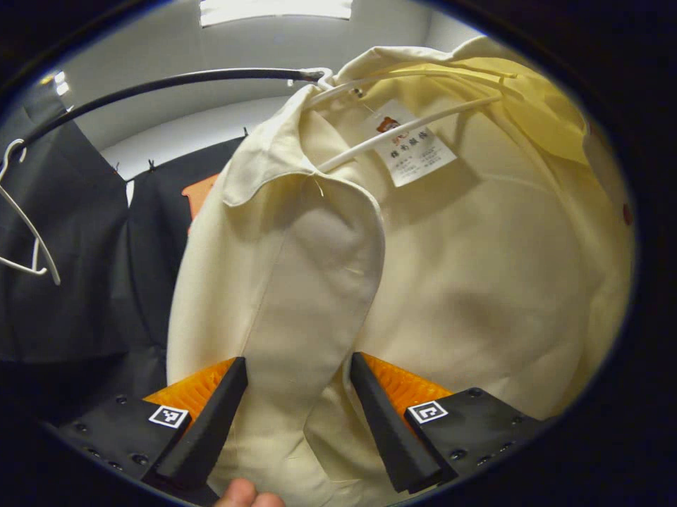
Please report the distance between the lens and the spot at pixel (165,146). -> Approx. 1.093 m.
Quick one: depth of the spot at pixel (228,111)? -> Approx. 1.312 m.
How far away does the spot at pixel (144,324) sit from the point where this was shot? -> Approx. 0.617 m.
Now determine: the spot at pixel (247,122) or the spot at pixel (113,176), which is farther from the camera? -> The spot at pixel (247,122).
